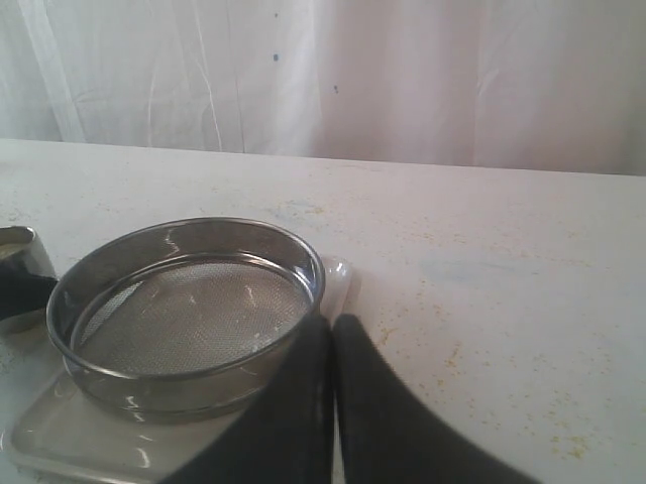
I need to move sideways to line up with the sieve near (187, 304), and the move is one hundred nineteen millimetres to the left.
Along the gripper's pointing direction, the sieve near (187, 304) lies ahead of the fingertips by two hundred ninety-two millimetres.
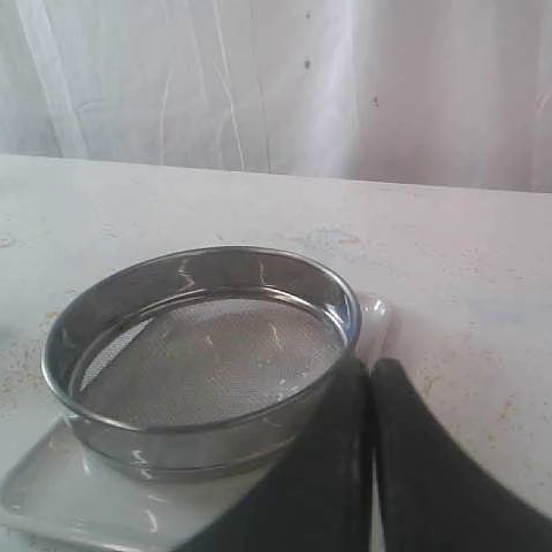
I need to move sideways to line up with the sieve near (205, 352), and the move is one hundred sixteen millimetres to the left.
Along the gripper's pointing direction, the white tray near (51, 495) lies ahead of the fingertips by one hundred sixty millimetres.
